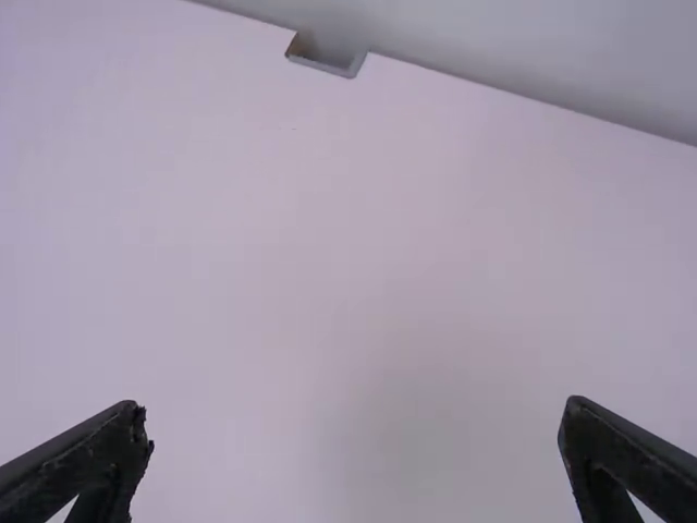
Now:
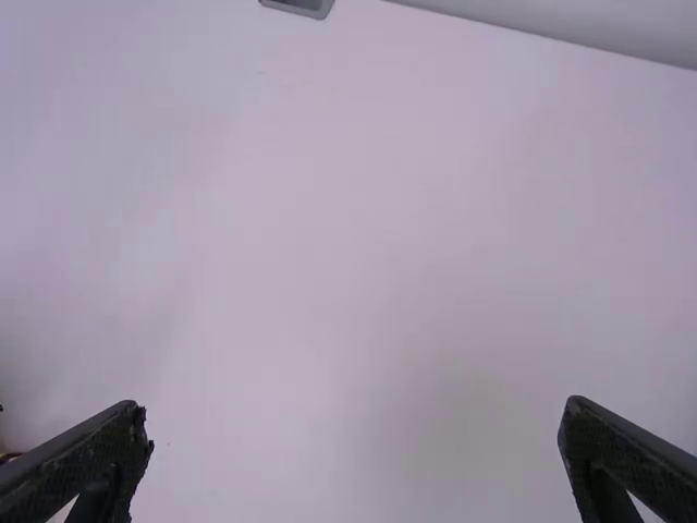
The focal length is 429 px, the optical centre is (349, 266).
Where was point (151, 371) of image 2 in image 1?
[182, 445]
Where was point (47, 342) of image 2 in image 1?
[60, 414]
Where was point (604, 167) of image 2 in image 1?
[632, 237]
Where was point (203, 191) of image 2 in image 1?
[233, 250]
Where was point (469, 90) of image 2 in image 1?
[500, 158]
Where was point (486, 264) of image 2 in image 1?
[527, 332]
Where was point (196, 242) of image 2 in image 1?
[227, 305]
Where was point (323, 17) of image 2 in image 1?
[353, 76]
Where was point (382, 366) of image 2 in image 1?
[430, 438]
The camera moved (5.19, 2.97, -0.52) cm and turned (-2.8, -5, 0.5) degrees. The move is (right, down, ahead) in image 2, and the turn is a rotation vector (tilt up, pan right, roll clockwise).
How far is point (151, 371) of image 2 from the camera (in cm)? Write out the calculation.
Same point in image 1: (182, 445)
Lens distortion: small
Without the rotation = (182, 445) rotated by (2.8, 5, -0.5) degrees = (228, 417)
Parallax in x = 228 - 151 = 77 px
Pixels from centre = 228 - 349 = -121 px
Depth = (focal length · move right - pixels from centre · move ahead) / parallax = (429 · 5.19 - (-121) · (-0.52)) / 77 = (2226.51 - 62.92) / 77 = 2163.59 / 77 = 28.1 cm
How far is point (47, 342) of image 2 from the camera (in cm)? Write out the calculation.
Same point in image 1: (60, 414)
Lens distortion: small
Without the rotation = (60, 414) rotated by (2.8, 5, -0.5) degrees = (116, 386)
Parallax in x = 116 - 47 = 69 px
Pixels from centre = 116 - 349 = -233 px
Depth = (focal length · move right - pixels from centre · move ahead) / parallax = (429 · 5.19 - (-233) · (-0.52)) / 69 = (2226.51 - 121.16) / 69 = 2105.35 / 69 = 30.5 cm
